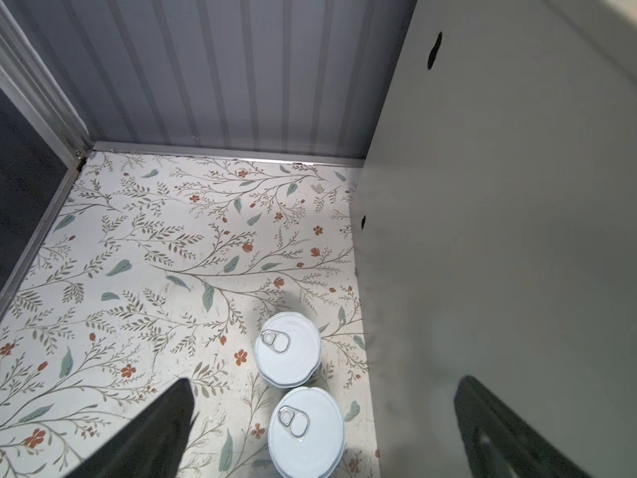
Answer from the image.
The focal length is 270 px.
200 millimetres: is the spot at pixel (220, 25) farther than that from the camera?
Yes
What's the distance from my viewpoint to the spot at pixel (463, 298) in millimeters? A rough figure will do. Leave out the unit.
169
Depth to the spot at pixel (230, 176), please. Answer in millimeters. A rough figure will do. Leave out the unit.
488
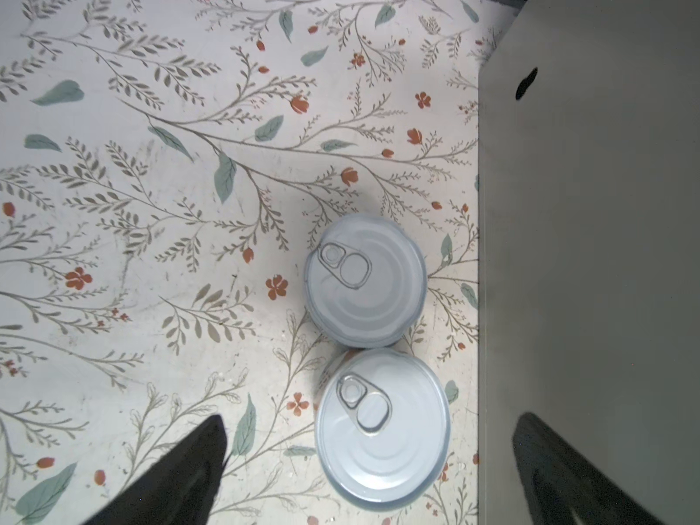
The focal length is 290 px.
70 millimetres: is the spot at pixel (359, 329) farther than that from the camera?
Yes
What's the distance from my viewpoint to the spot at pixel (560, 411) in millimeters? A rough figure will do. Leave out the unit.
152
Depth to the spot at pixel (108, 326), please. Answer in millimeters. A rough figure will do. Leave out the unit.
207
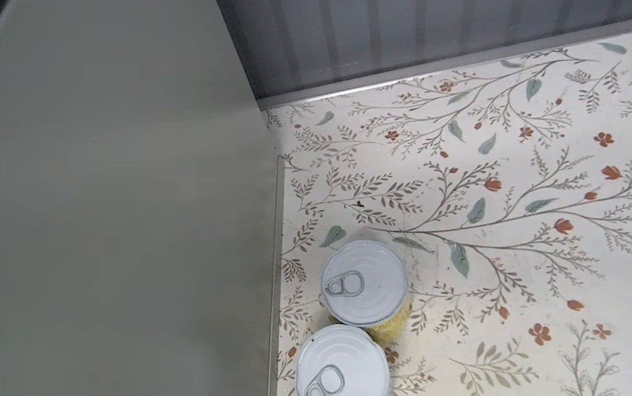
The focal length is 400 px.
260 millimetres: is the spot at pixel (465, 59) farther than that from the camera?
Yes
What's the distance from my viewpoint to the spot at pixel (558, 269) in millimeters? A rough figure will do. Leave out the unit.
377
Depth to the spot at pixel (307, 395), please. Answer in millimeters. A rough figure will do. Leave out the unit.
302
